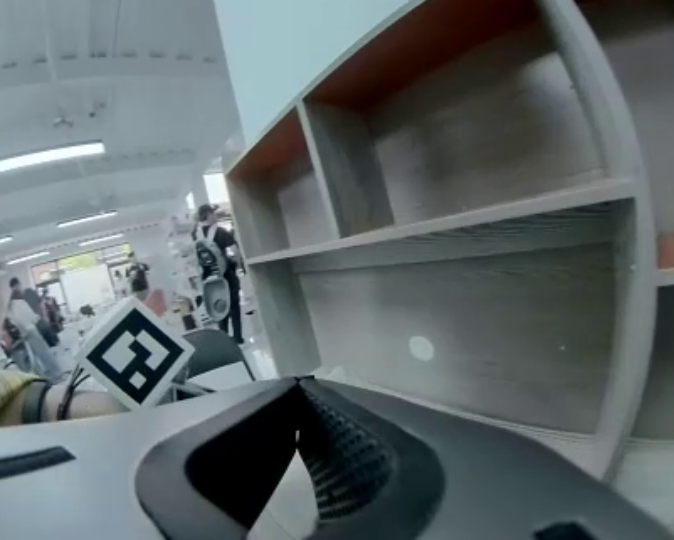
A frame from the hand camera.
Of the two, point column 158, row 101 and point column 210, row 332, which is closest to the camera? Point column 210, row 332.
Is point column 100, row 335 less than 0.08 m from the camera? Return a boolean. False
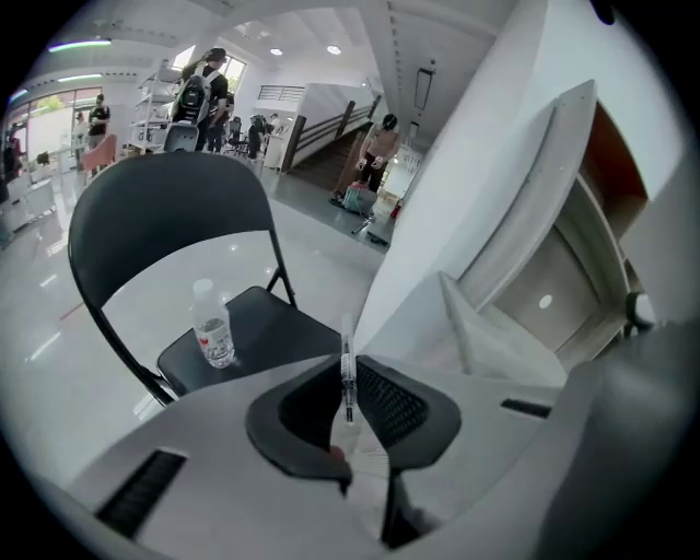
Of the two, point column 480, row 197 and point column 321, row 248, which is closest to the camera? Point column 480, row 197.
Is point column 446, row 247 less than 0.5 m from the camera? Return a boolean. True
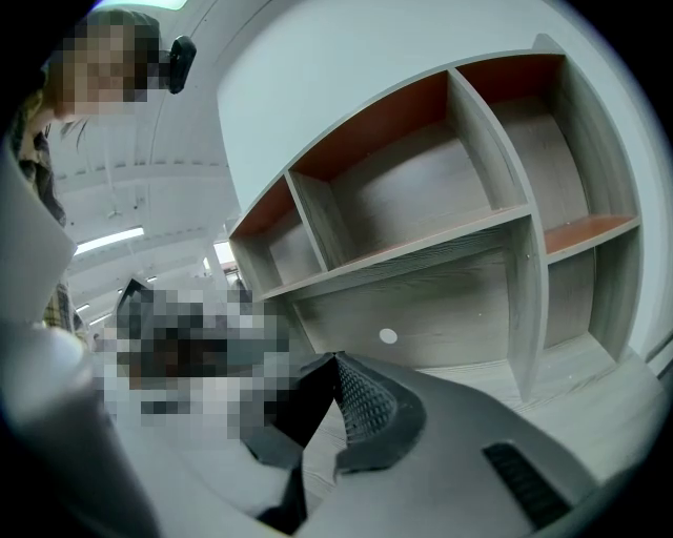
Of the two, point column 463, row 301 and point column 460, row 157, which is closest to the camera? Point column 460, row 157.
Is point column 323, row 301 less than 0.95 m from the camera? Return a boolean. True
